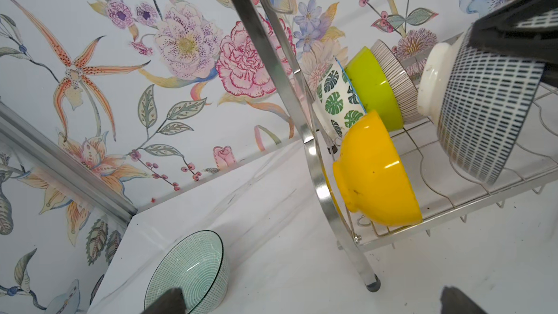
**Question:** If the green-leaf bowl at (334, 99) had to go to where the lime bowl at (375, 87) is, what would the move be in the camera's left/right, up/down and forward/back directions? Measure in cm. Count right and up and forward as positive.
**Answer:** (4.7, 1.1, -0.9)

**Question:** Is the direct distance between the dark navy bowl at (475, 112) and the gripper's fingertips over 20 centimetres? Reply YES or NO.
**Answer:** NO.

**Question:** In this wrist photo, which way must the orange-yellow bowl at (376, 173) be shifted sideways to sit at the horizontal centre?
**Answer:** left

**Question:** Moving the green-leaf bowl at (334, 99) toward the orange-yellow bowl at (376, 173): up or down, as seen in the picture?
**Answer:** down

**Question:** Tell me whether the dark navy bowl at (475, 112) has to head closer to the camera or farther from the camera to reach the orange-yellow bowl at (376, 173).
**Answer:** farther

